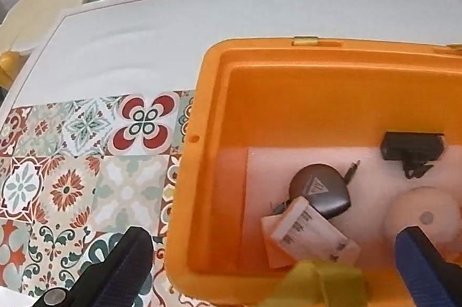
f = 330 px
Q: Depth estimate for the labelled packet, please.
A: 27.1 centimeters
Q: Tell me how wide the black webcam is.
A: 4.9 centimeters
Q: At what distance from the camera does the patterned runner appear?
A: 35.1 centimeters
